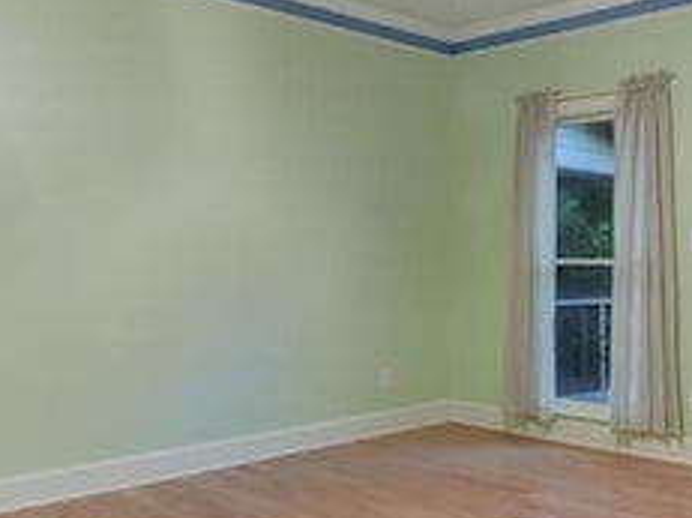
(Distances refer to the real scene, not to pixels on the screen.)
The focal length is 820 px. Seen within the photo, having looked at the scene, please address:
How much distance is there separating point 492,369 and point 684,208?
173 centimetres

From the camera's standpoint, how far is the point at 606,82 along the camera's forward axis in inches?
185

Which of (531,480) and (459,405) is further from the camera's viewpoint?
(459,405)

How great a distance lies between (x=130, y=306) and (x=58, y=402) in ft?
1.80

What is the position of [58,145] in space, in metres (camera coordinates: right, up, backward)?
(-1.28, 0.52, -4.03)

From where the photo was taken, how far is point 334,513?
3.64 m

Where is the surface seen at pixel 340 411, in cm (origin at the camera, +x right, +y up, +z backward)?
(0, -94, -504)

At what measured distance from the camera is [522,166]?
509 centimetres

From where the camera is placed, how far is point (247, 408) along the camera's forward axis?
15.3 feet

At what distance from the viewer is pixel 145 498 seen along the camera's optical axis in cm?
400

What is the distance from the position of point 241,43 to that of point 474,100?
170 centimetres

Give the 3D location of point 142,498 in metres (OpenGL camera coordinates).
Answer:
(-0.91, -1.12, -4.00)

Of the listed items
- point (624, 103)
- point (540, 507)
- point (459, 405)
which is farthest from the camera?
point (459, 405)

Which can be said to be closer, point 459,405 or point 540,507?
point 540,507

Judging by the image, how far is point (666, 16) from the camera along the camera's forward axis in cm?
440

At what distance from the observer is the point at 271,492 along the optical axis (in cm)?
400

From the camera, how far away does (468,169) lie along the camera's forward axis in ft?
18.2

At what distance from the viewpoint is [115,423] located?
4.20m

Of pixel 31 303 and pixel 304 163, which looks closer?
pixel 31 303

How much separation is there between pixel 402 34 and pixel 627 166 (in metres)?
1.76

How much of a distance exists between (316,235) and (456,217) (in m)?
1.17

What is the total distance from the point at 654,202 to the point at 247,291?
2326 mm

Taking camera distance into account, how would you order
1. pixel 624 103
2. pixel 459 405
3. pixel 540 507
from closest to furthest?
pixel 540 507 < pixel 624 103 < pixel 459 405
